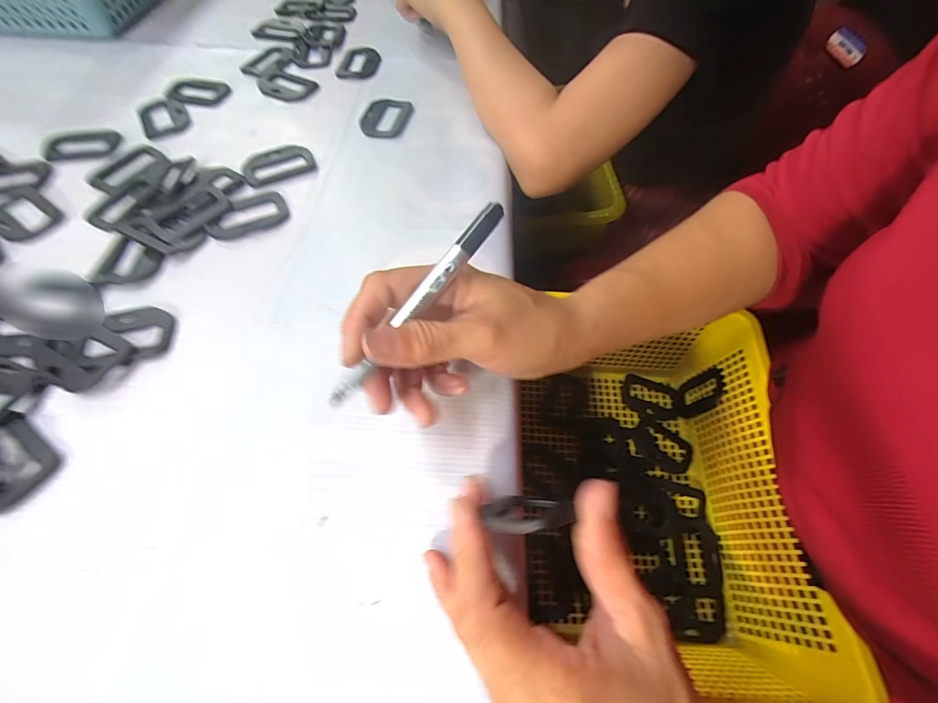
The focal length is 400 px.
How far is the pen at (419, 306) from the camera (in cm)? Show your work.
Opposite edges: (501, 204), (331, 404)
Actual size parallel to the image plane: about 12.5 cm
Size in the image = sqrt((501 - 331)^2 + (404 - 204)^2) = 262 px
Depth = focal length * actual size / size in the image = 400 * 12.5 / 262 = 19.1 cm
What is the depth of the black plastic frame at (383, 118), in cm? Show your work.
Opposite edges: (360, 118), (410, 118)
Actual size parallel to the image plane: about 5.0 cm
Size in the image = 410 - 360 = 50 px
Depth = focal length * actual size / size in the image = 400 * 5.0 / 50 = 40.0 cm
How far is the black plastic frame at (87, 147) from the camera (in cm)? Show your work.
Opposite edges: (42, 147), (122, 141)
Actual size parallel to the image plane: about 7.6 cm
Size in the image = sqrt((122 - 42)^2 + (147 - 141)^2) = 80 px
Depth = focal length * actual size / size in the image = 400 * 7.6 / 80 = 38.0 cm
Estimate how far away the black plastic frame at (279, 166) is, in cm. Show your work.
Opposite edges: (242, 175), (313, 155)
Actual size parallel to the image plane: about 6.7 cm
Size in the image = sqrt((313 - 242)^2 + (175 - 155)^2) = 74 px
Depth = focal length * actual size / size in the image = 400 * 6.7 / 74 = 36.2 cm
